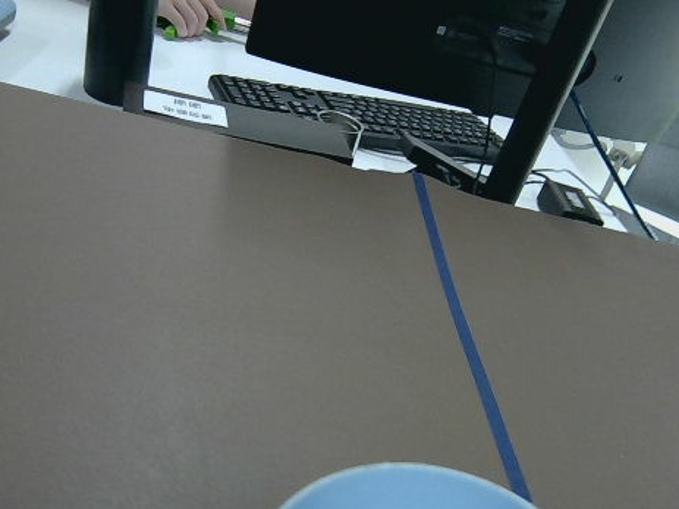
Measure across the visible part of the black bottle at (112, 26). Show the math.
Real span: about 6.7 cm
Edges: (89, 25), (153, 30)
Apparent span = sqrt((153 - 89)^2 + (30 - 25)^2) = 64 px
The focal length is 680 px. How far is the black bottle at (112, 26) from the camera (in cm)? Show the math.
Depth = focal length * real span / apparent span = 680 * 6.7 / 64 = 71.2 cm
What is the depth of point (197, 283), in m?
0.400
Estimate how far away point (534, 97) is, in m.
0.646
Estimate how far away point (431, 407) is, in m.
0.376
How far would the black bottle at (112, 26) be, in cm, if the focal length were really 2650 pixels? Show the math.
Depth = focal length * real span / apparent span = 2650 * 6.7 / 64 = 277.4 cm
